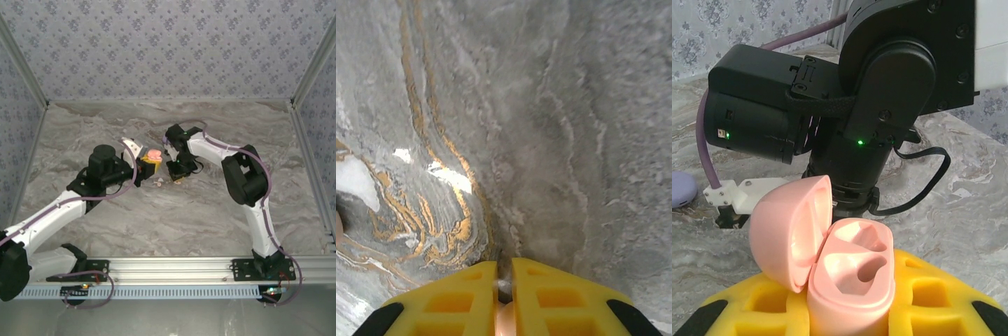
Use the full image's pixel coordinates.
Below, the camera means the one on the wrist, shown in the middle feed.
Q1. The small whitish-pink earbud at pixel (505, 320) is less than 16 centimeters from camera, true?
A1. Yes.

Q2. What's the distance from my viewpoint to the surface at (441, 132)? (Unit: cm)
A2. It's roughly 7.9 centimeters from the lens.

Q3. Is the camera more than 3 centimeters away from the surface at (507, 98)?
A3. Yes.

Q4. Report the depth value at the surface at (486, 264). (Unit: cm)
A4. The camera is 8.5 centimeters from the surface at (486, 264).

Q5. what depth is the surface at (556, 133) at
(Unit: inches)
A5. Looks like 2.8 inches.

